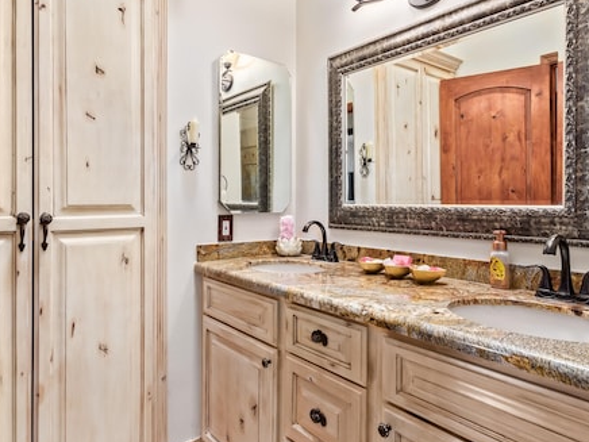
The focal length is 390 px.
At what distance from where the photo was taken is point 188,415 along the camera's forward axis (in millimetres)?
1776

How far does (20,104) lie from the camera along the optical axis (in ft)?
4.33

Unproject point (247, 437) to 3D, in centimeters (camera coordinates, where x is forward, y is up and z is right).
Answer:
(149, -80, -17)

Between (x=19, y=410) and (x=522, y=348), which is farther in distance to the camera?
(x=19, y=410)

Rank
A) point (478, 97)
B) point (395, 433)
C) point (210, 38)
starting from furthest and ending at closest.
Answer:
point (210, 38) → point (478, 97) → point (395, 433)

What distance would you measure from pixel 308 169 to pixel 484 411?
4.74 feet

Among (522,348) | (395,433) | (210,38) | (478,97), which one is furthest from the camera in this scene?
(210,38)

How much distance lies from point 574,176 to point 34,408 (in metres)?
1.90

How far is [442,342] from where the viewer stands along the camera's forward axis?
2.77 ft

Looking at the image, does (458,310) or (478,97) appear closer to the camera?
(458,310)

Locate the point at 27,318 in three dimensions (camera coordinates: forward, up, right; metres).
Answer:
(1.37, -0.33, -0.92)

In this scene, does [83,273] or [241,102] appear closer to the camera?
[83,273]

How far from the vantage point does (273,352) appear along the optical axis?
136 centimetres

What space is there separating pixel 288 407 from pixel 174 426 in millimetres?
715

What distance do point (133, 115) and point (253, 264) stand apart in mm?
803

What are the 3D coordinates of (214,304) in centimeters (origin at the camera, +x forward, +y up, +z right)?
(169, -35, -34)

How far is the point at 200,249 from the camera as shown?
1786 mm

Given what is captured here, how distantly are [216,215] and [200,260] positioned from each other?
0.71 ft

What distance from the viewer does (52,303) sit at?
1417 mm

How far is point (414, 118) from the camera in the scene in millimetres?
1546

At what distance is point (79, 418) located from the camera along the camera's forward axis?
149 cm

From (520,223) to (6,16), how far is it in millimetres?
1820

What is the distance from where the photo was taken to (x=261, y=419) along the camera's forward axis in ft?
4.67
